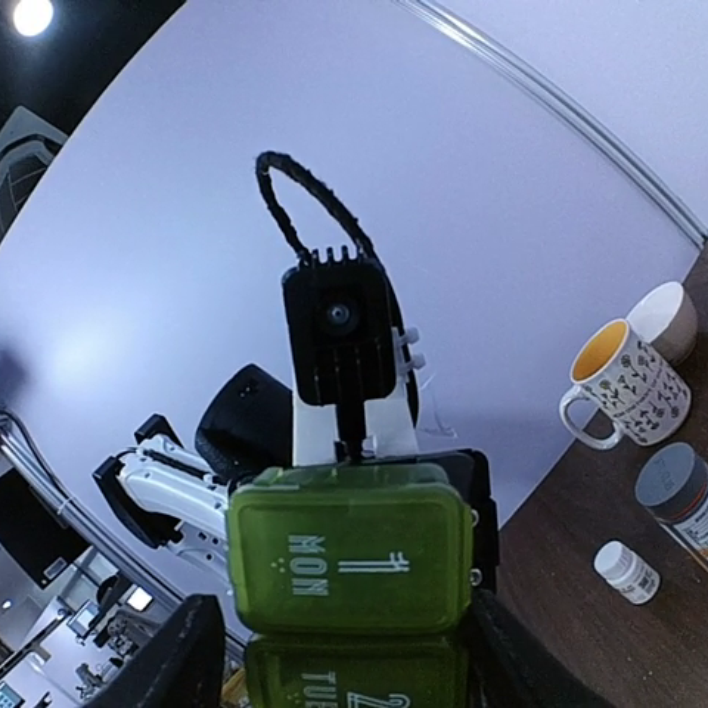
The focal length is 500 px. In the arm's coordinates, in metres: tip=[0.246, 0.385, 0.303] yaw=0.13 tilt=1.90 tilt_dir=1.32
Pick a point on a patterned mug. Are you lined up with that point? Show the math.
Patterned mug: pixel (620, 372)
Spot straight below the gripper: (338, 618)
Offset right in the image ~ 0.226 m
Offset up in the image ~ 0.341 m
Image right, in the arm's axes = (cos(yaw), sin(yaw)) = (cos(0.13), sin(0.13)) = (0.992, 0.130)
Image up, in the arm's axes = (-sin(yaw), cos(yaw)) = (-0.130, 0.992)
Move = offset right * image right + offset up * image up = 0.226 * (0.992, 0.130) + 0.341 * (-0.130, 0.992) = (0.180, 0.368) m
Goal = tip + move = (0.246, 0.385) + (0.180, 0.368) = (0.426, 0.753) m
Distance to move = sqrt(0.180**2 + 0.368**2) = 0.410 m
Lined up (within 0.02 m)? 0.410 >= 0.02, so no
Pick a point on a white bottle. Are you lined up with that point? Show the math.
White bottle: pixel (623, 568)
Spot straight below the gripper: (338, 618)
Offset right in the image ~ 0.073 m
Offset up in the image ~ 0.241 m
Image right, in the arm's axes = (cos(yaw), sin(yaw)) = (cos(0.13), sin(0.13)) = (0.992, 0.130)
Image up, in the arm's axes = (-sin(yaw), cos(yaw)) = (-0.130, 0.992)
Move = offset right * image right + offset up * image up = 0.073 * (0.992, 0.130) + 0.241 * (-0.130, 0.992) = (0.041, 0.249) m
Goal = tip + move = (0.246, 0.385) + (0.041, 0.249) = (0.287, 0.634) m
Distance to move = sqrt(0.041**2 + 0.249**2) = 0.252 m
Lined up (within 0.02 m)? 0.252 >= 0.02, so no
